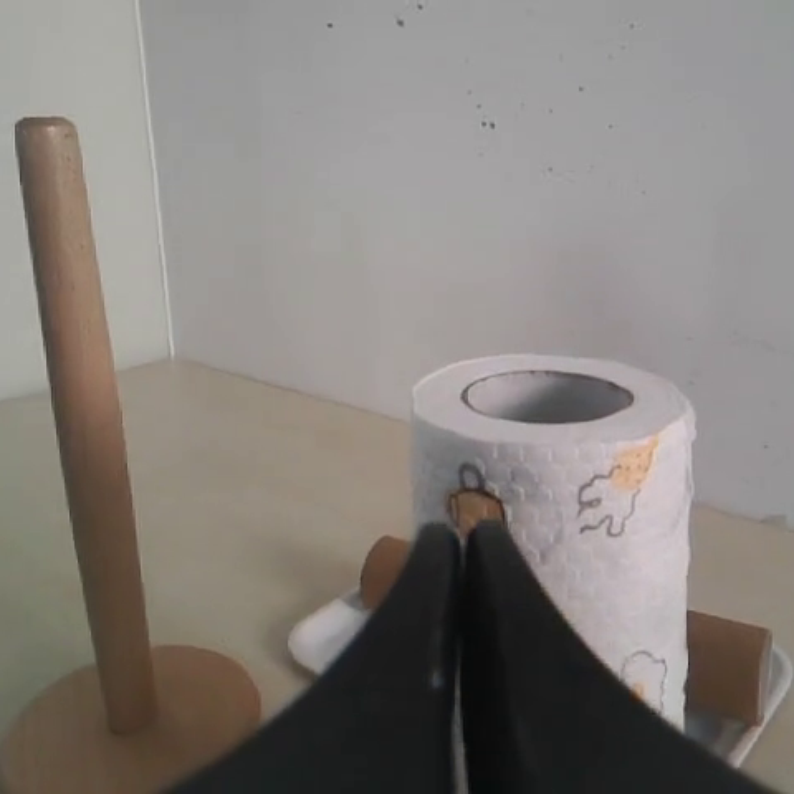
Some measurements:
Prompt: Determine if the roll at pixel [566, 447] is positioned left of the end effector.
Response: no

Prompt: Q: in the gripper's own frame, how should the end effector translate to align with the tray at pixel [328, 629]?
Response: Roughly 8.7 centimetres to the left and 27.2 centimetres down.

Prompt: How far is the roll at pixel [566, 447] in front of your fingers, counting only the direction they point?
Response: Around 7.6 centimetres to go.

